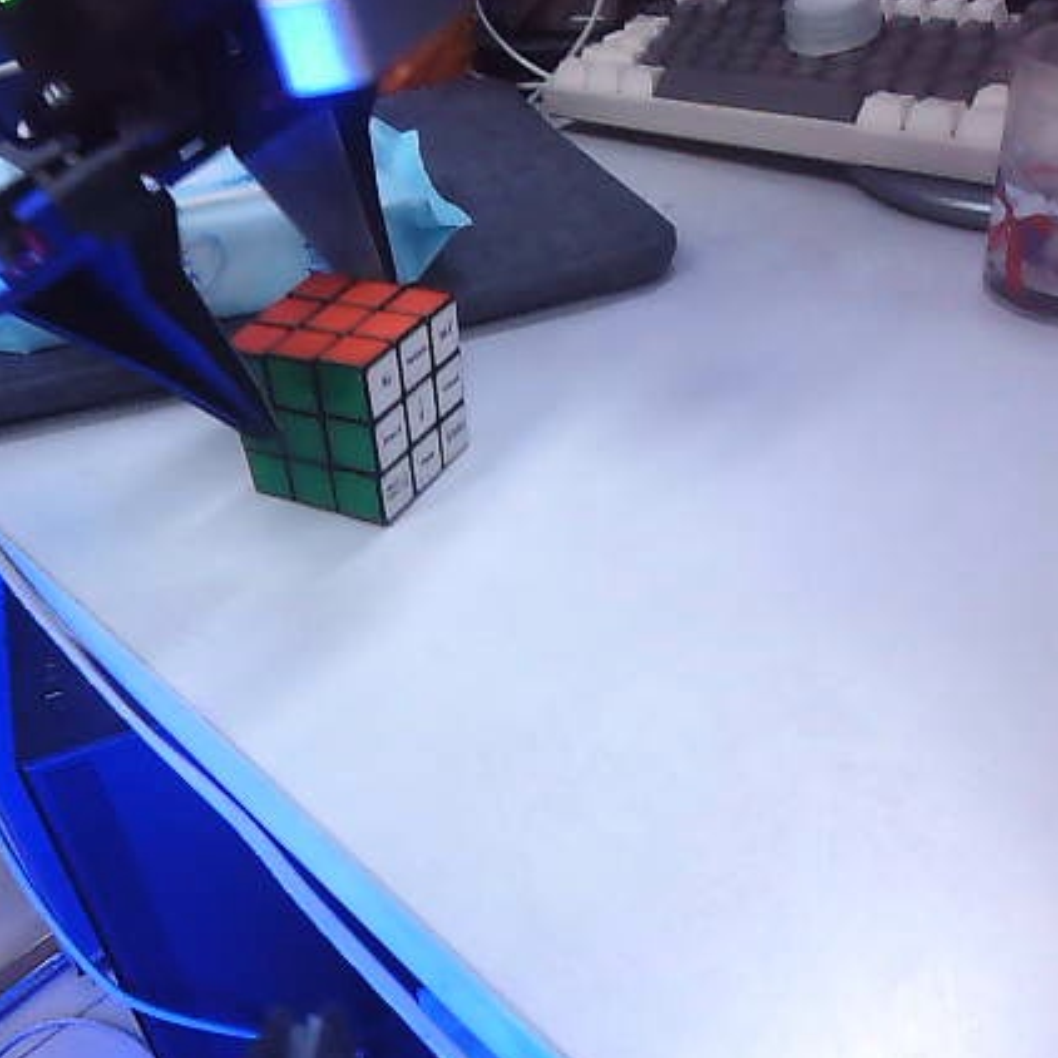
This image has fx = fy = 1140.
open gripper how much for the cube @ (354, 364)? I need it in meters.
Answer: 0.065
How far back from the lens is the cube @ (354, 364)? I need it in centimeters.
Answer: 34.7
